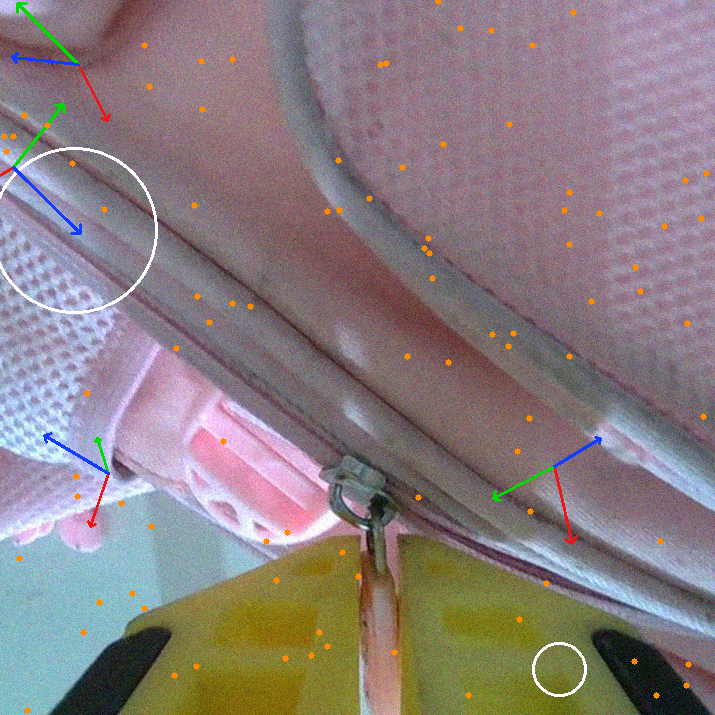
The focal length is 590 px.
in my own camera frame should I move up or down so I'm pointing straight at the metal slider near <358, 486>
up
